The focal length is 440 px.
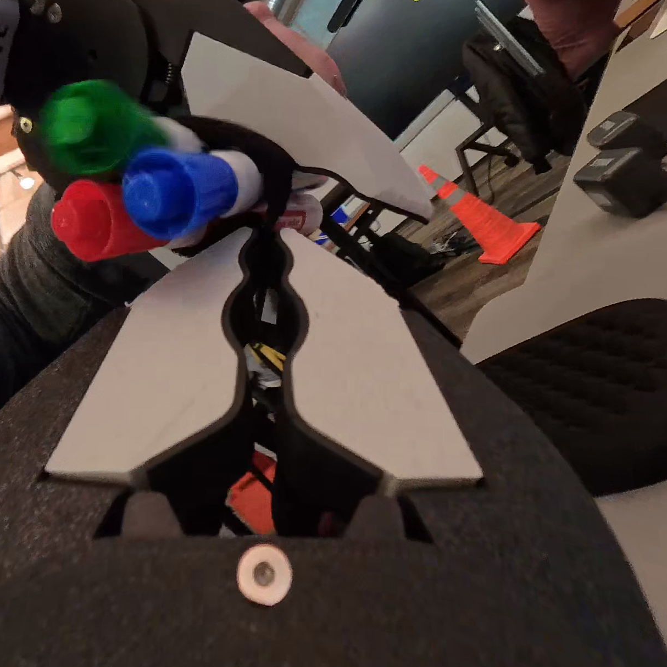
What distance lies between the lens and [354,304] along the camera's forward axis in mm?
98

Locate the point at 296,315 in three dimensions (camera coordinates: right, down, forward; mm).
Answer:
(-9, -5, 95)

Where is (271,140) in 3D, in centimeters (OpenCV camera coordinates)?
(-2.0, -6.1, 12.8)

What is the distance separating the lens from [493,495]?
0.229 ft

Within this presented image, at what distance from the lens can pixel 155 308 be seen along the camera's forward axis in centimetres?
8.8

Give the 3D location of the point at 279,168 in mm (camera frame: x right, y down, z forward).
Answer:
(-17, -51, 128)

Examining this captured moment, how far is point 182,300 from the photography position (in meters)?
0.09

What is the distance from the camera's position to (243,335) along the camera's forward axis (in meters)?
0.10

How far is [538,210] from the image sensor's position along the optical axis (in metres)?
2.81

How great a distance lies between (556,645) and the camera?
0.05 m

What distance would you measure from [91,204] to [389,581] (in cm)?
8.4

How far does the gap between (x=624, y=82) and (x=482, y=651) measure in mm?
1106

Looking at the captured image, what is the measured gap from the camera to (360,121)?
12.6cm

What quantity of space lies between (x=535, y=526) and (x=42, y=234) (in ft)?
1.10

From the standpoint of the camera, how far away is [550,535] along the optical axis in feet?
0.22
